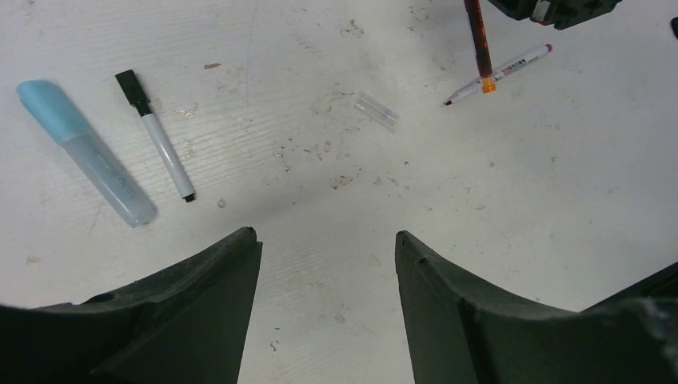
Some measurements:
[INFO] width of the thick light-blue tube at (84, 152): 0.9 inches.
